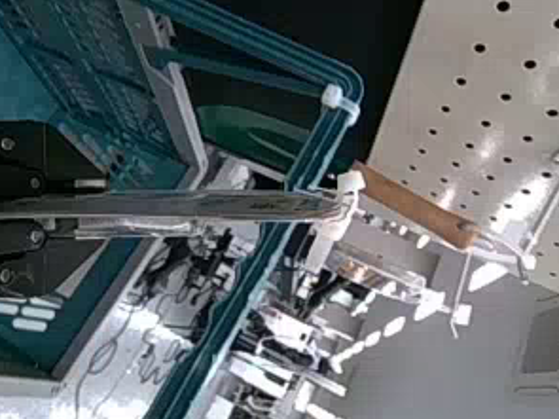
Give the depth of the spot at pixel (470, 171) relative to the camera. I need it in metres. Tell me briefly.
The z-distance from the camera to the spot at pixel (470, 171) is 0.346 metres.
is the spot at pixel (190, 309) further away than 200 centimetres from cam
yes
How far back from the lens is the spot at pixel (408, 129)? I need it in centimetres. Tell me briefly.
In camera coordinates, the spot at pixel (408, 129) has a depth of 33.8 centimetres.
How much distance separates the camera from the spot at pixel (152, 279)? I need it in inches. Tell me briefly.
The spot at pixel (152, 279) sits 85.1 inches from the camera.
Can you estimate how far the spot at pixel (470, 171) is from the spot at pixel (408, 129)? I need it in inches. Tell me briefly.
Straight-line distance, the spot at pixel (408, 129) to the spot at pixel (470, 171): 2.5 inches.
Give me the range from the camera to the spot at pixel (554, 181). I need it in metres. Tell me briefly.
The distance from the camera to the spot at pixel (554, 181) is 0.310 metres.
